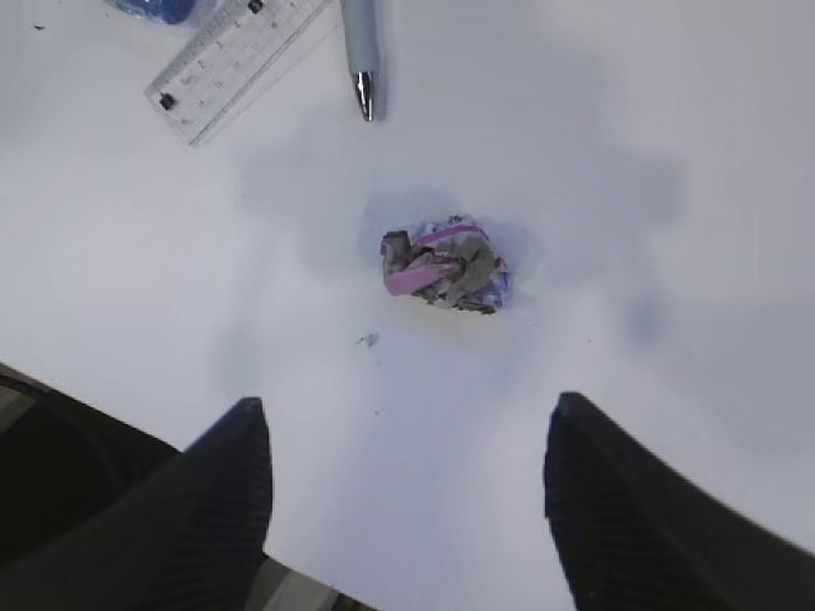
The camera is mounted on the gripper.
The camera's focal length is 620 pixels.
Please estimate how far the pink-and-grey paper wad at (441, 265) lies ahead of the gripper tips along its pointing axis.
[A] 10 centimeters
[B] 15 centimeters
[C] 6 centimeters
A
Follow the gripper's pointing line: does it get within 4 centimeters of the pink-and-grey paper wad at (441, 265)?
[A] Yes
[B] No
A
